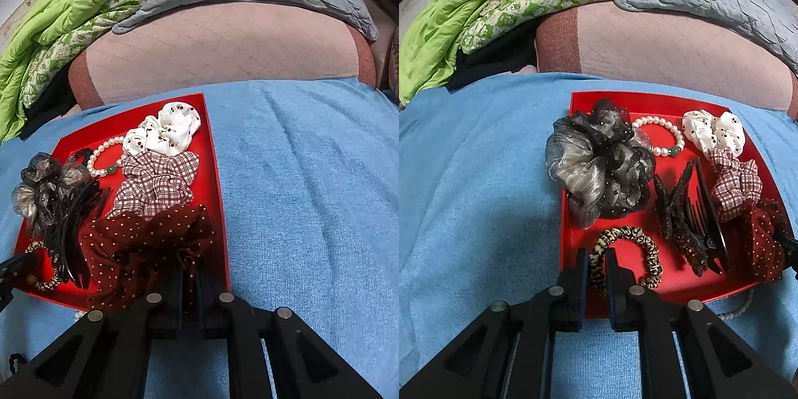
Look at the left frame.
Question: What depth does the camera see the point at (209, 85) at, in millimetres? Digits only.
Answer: 314

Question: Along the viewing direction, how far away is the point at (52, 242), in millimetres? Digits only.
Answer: 131

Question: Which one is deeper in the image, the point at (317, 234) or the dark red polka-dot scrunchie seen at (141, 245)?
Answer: point at (317, 234)

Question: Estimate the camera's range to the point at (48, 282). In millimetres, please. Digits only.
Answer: 133

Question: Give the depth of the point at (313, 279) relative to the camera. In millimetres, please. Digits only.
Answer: 115

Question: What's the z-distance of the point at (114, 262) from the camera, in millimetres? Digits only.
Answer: 106

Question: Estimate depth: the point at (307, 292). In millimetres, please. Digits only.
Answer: 111

